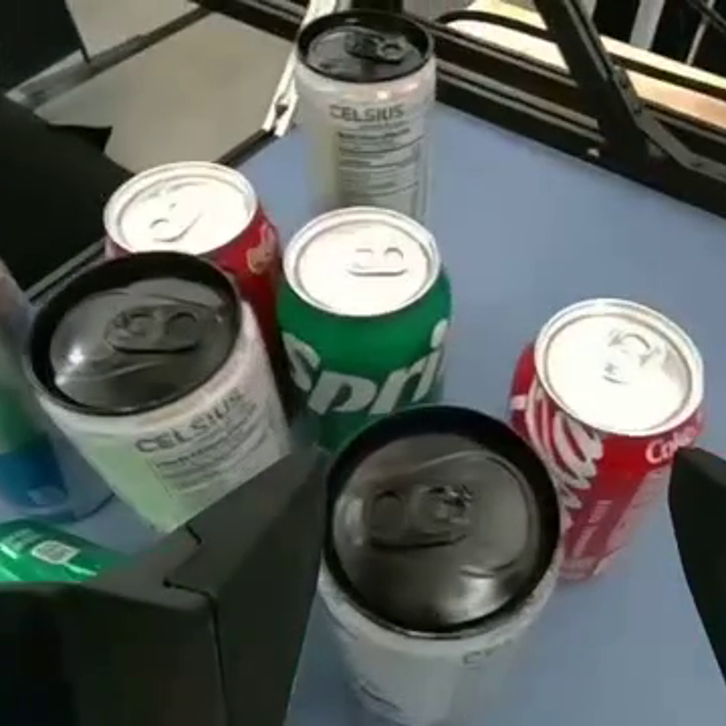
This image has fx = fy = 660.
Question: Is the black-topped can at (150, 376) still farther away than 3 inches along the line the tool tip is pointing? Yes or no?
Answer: No

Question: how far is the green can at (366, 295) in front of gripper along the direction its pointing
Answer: 4.8 inches

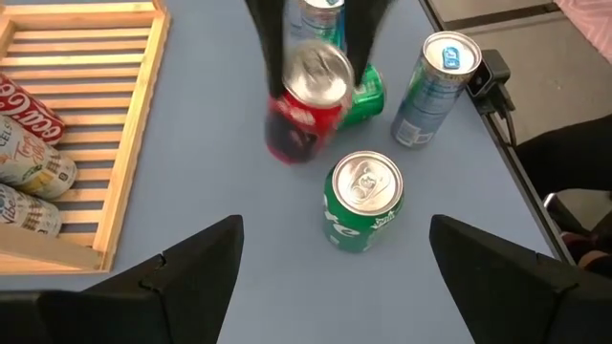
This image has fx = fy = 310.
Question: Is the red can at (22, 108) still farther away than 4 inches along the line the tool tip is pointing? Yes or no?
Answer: Yes

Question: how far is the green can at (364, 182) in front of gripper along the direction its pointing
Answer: 5.3 inches

